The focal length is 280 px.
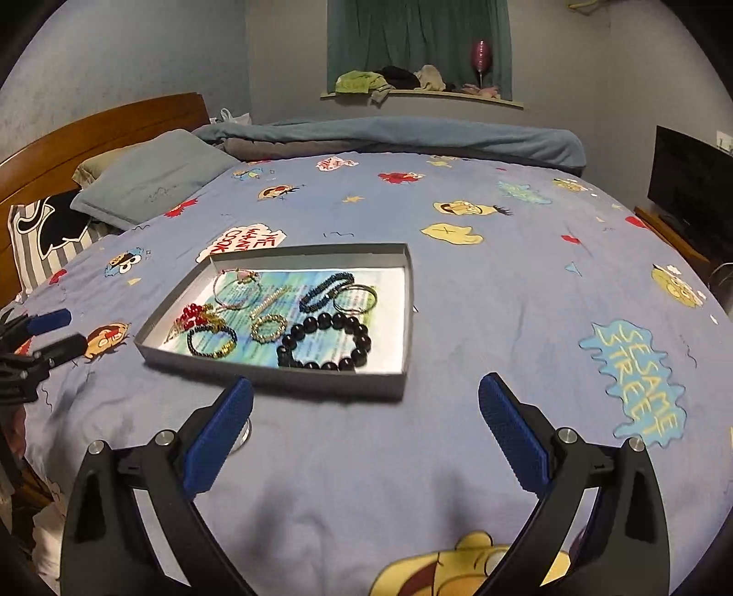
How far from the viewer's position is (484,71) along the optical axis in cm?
178.2

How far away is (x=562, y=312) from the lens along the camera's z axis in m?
0.259

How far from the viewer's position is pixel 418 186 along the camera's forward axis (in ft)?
2.149

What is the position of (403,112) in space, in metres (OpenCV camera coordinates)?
(0.321, -1.483, 1.847)

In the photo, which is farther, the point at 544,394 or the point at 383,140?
the point at 383,140

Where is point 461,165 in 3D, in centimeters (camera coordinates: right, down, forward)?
(33.4, -45.9, 84.2)

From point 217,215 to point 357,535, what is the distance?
0.691 metres

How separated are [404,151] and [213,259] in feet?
3.064

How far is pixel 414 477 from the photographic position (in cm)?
15.4

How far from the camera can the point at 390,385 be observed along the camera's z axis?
0.197m

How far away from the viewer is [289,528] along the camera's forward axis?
131 millimetres

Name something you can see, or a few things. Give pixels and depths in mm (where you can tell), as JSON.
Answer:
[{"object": "wooden headboard", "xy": [92, 133]}, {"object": "rolled blue blanket", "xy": [412, 133], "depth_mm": 988}, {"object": "silver bangle", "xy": [355, 298]}, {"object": "shallow grey tray", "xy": [390, 385], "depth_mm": 197}, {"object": "gold ring bracelet", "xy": [268, 329]}, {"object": "large black bead bracelet", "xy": [325, 341]}]

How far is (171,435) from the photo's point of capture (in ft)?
0.207

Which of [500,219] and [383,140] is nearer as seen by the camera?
[500,219]

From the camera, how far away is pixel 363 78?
168.1cm

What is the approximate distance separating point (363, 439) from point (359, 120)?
1.213 meters

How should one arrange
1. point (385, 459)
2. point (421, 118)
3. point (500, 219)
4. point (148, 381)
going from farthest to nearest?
point (421, 118) → point (500, 219) → point (148, 381) → point (385, 459)

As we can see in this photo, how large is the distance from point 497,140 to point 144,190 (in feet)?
4.285
